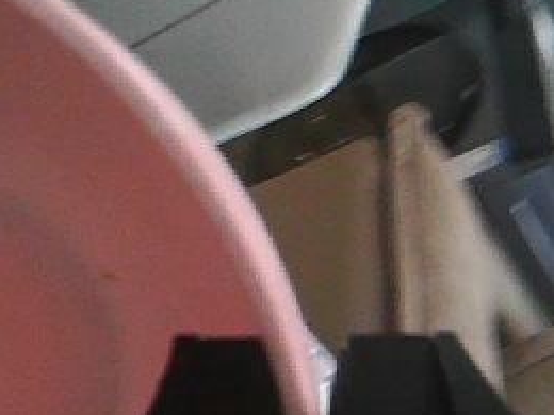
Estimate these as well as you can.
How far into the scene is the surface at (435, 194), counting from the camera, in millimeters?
It's 1571 millimeters away.
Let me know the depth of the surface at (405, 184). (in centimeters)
It's about 155.7 centimeters away.
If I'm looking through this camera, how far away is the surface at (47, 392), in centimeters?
Its depth is about 16.4 centimeters.
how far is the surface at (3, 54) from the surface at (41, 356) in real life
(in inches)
Roughly 2.0 inches.
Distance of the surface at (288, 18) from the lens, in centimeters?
Depth: 107.3 centimeters.
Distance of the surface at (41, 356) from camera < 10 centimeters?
no
